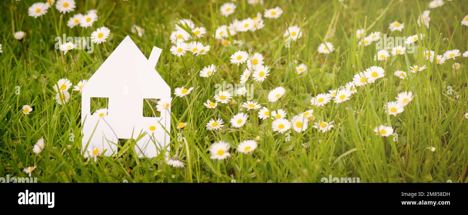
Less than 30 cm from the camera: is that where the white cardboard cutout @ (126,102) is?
No.

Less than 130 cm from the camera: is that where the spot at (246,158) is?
Yes.

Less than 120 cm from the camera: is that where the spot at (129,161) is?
Yes.

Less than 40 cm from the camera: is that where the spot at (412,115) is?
No.

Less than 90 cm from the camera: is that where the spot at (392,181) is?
Yes.

